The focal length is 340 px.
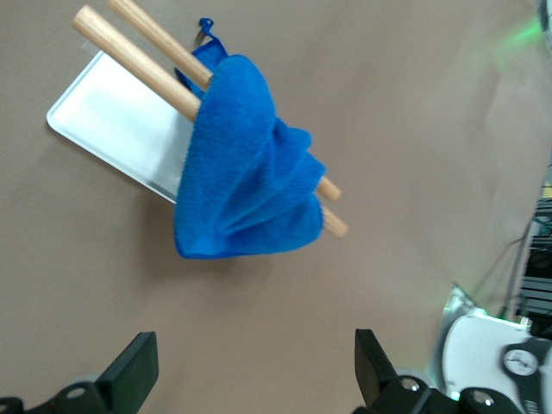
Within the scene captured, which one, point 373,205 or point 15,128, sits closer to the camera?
point 15,128

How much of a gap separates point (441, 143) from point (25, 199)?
626 mm

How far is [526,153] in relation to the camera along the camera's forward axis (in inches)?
32.70

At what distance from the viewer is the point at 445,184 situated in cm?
61.9

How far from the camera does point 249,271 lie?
1.256ft

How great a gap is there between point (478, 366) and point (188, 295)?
1.606ft

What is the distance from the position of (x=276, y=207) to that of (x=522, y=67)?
92.8 cm

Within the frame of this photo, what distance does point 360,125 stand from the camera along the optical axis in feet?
1.635

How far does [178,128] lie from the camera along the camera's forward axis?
1.136 ft

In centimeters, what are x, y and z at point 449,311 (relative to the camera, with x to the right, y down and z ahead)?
(31.1, 18.4, 60.3)

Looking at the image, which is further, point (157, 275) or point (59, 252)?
point (157, 275)

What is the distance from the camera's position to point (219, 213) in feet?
0.823

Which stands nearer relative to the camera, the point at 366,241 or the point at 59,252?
the point at 59,252

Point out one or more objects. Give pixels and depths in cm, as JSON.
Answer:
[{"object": "rods", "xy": [130, 53], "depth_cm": 19.6}, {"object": "towel", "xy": [245, 181], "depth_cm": 24.0}]

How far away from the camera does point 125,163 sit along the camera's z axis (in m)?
0.315

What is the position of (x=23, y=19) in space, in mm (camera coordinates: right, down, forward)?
(-213, -160, 278)

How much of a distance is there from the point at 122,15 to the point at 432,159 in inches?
21.16

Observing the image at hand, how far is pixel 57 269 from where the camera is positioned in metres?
0.281
